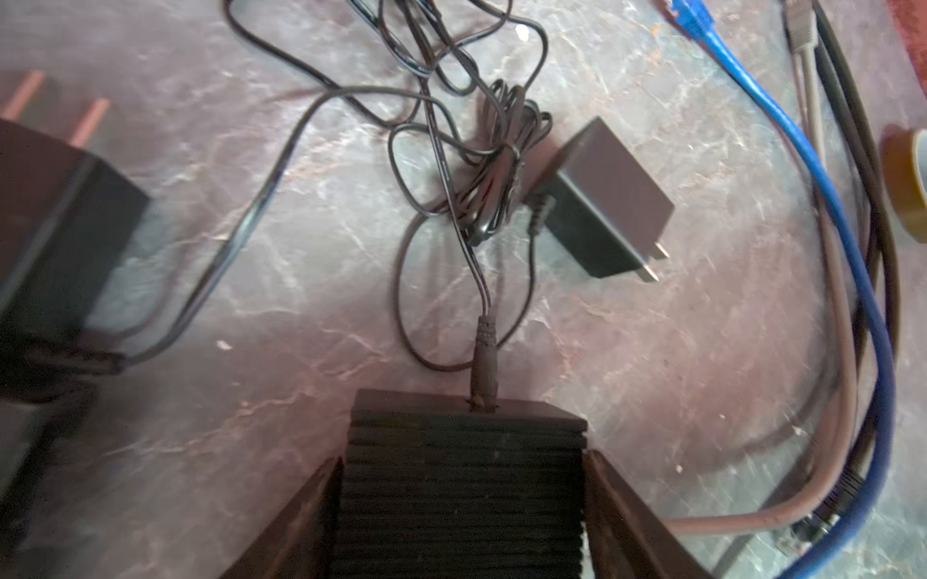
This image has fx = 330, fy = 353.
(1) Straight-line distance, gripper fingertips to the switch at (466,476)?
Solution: 1.7 cm
